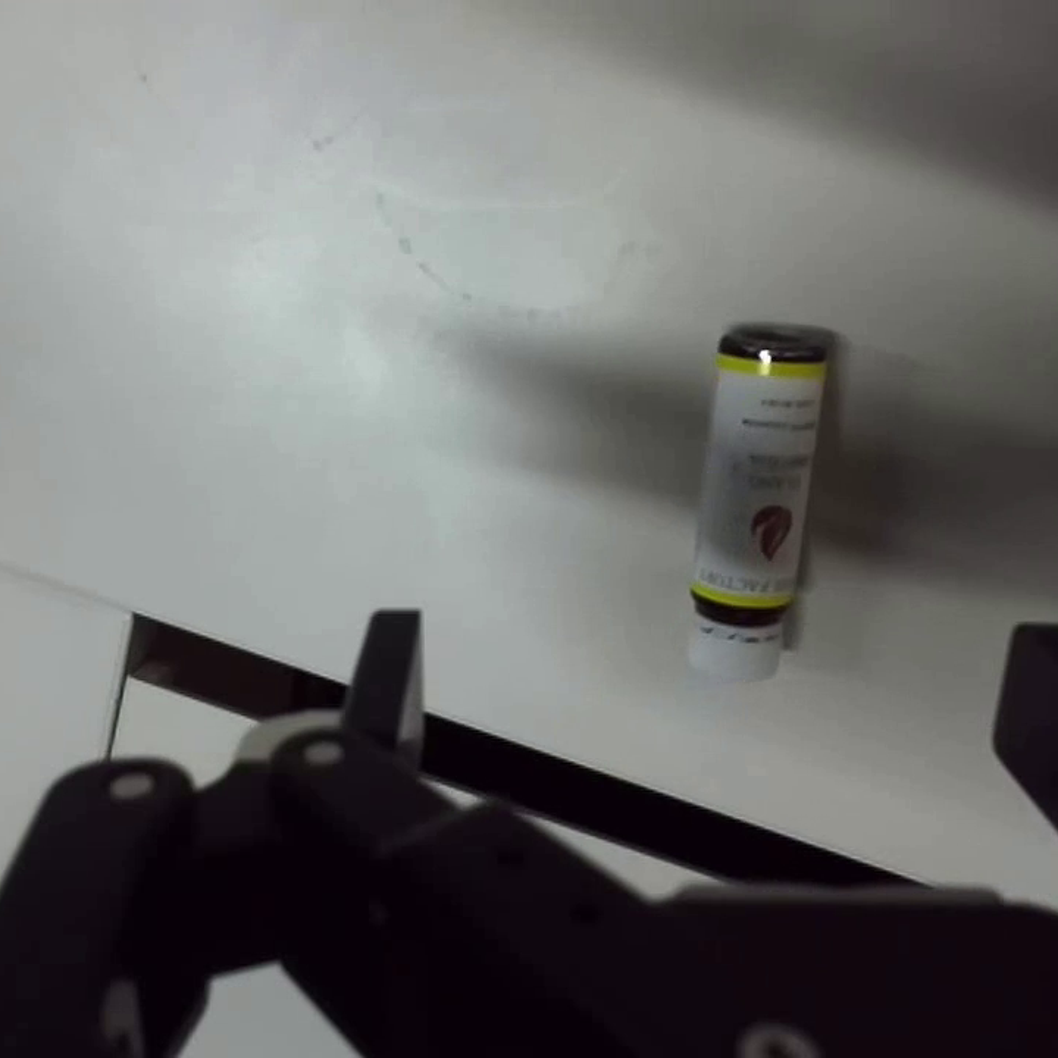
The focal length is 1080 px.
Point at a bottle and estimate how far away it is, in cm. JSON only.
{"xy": [761, 469], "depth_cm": 23.6}
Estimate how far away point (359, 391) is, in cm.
26.8
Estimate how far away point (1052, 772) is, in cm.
14.5
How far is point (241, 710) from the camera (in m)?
0.301
